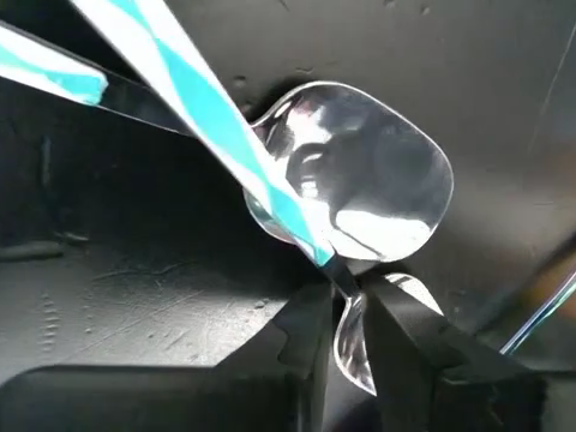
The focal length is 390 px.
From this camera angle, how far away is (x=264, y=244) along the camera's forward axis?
0.290 feet

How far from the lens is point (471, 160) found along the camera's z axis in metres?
0.111

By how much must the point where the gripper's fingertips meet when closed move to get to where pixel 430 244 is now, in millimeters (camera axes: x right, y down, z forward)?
(28, -11, 8)

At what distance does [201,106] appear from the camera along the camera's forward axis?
0.201ft

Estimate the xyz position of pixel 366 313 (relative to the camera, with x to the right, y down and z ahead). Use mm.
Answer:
(19, 24, 94)

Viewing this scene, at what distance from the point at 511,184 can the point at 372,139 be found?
68 millimetres

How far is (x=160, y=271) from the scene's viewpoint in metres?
0.081

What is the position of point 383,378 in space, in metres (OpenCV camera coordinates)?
(0.021, 0.035, 0.082)

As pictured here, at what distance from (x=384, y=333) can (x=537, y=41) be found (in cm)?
9.0

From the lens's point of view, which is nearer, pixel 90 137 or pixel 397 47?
pixel 90 137

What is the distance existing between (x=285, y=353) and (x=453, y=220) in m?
0.080

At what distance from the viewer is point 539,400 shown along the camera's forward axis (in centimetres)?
3.4

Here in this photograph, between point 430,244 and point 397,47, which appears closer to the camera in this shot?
point 397,47

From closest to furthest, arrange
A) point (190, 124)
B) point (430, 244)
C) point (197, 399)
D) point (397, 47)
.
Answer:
point (197, 399) < point (190, 124) < point (397, 47) < point (430, 244)

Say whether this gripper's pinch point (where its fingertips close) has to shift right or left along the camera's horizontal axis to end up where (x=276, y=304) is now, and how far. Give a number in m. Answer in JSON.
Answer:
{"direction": "left", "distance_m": 0.018}

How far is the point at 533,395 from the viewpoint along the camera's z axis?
0.116 ft

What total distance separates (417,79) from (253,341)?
0.227 ft

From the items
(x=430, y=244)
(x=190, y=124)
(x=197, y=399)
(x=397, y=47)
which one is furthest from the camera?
(x=430, y=244)

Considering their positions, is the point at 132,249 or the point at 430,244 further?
the point at 430,244

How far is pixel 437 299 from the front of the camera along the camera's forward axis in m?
0.133

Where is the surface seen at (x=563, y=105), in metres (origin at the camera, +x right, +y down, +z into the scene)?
(0.088, -0.036, 0.120)

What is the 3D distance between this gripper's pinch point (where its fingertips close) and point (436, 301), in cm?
4.5

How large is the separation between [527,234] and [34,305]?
153 millimetres

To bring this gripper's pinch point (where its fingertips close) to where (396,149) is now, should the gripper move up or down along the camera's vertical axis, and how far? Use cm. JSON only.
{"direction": "up", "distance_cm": 3.6}

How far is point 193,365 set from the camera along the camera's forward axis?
0.098m

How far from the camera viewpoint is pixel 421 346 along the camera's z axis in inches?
2.49
